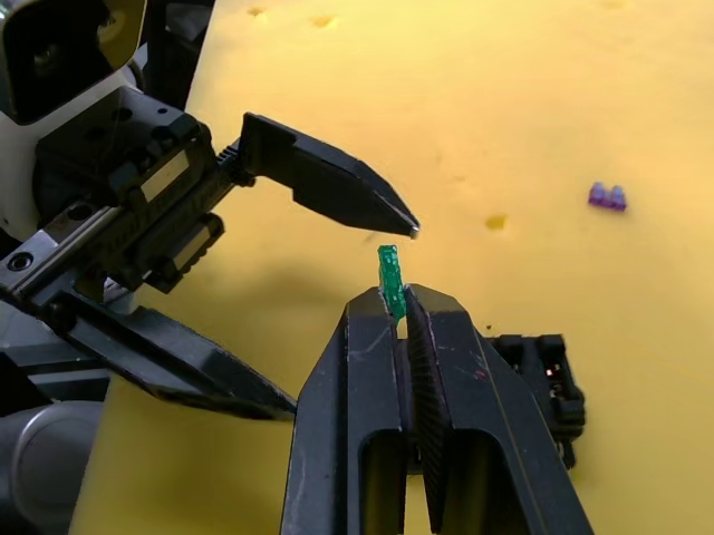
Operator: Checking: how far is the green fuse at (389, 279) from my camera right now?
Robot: 10.6 centimeters.
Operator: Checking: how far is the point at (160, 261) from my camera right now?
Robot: 15.4 centimeters.
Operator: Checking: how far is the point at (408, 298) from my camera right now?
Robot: 9.7 centimeters.
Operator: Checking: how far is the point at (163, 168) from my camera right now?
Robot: 13.6 centimeters.
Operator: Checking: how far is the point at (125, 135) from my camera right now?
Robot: 13.3 centimeters.
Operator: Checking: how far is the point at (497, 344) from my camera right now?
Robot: 16.0 centimeters.
